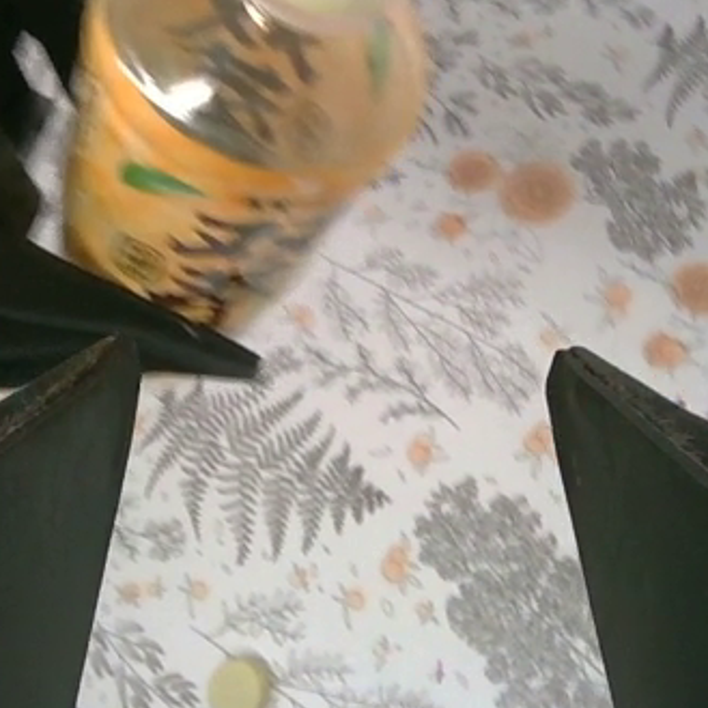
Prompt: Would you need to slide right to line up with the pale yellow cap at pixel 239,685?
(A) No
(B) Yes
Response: (A) No

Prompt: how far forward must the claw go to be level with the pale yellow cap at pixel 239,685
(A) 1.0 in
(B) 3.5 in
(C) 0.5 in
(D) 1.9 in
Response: (A) 1.0 in

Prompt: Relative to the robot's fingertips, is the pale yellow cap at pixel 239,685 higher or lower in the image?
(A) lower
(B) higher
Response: (A) lower

